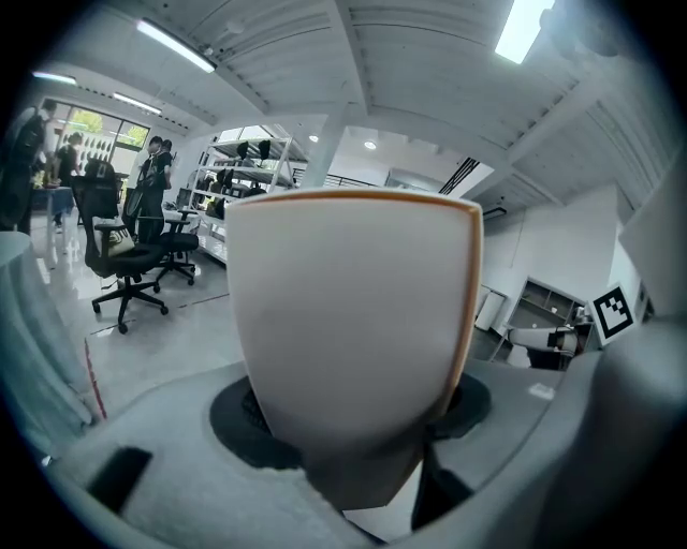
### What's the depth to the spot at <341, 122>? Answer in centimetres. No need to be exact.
183

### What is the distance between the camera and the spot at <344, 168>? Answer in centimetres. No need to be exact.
727

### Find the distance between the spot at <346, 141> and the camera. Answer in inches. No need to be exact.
268

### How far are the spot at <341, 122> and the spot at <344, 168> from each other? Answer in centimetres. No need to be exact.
622

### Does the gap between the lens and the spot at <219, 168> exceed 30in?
Yep.

